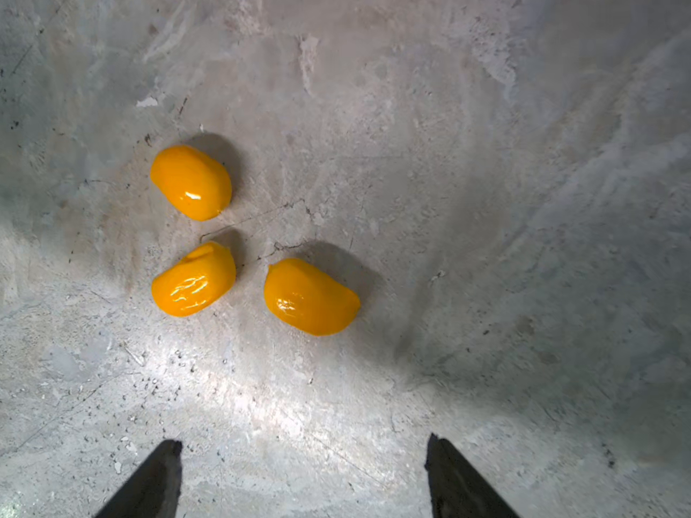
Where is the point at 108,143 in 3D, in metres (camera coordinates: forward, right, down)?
(0.169, -0.121, -0.055)

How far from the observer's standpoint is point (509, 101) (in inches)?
6.16

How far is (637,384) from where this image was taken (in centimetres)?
15.5

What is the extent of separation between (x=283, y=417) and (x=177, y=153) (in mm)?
120

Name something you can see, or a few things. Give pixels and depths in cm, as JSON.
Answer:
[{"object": "table", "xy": [201, 392], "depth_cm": 16.7}]

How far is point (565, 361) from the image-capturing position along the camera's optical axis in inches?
6.16

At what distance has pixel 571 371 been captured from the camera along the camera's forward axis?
156 mm

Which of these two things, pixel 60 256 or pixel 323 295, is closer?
pixel 323 295

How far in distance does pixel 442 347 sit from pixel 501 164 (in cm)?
7.4

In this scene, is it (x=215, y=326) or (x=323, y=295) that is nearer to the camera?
(x=323, y=295)

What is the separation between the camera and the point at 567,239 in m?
0.156

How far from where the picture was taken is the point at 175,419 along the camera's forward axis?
168 millimetres

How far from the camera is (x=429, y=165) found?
0.521ft

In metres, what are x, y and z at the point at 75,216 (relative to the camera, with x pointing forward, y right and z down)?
(0.171, -0.142, -0.021)

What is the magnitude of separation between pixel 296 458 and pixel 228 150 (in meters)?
0.137

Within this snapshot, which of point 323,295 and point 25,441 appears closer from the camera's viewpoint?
point 323,295

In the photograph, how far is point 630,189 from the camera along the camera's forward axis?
154 millimetres

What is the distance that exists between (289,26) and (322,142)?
0.053 metres
